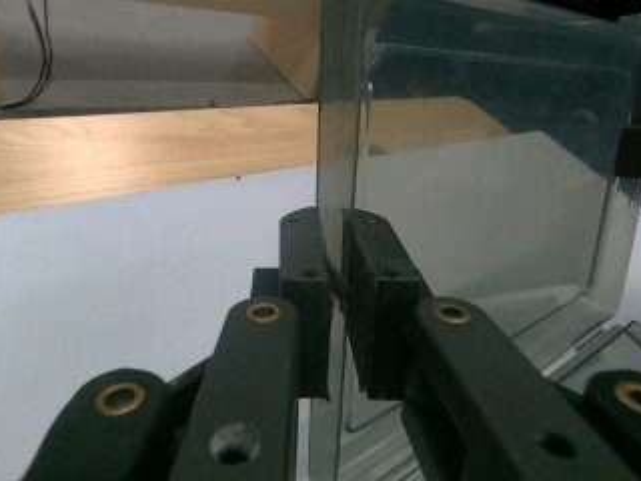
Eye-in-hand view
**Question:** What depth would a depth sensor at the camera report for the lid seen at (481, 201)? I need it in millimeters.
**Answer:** 187

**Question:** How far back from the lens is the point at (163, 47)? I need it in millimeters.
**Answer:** 1768

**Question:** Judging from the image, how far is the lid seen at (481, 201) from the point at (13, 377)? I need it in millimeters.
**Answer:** 191

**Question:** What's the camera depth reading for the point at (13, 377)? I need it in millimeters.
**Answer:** 143

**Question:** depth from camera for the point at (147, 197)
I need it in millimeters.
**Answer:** 224

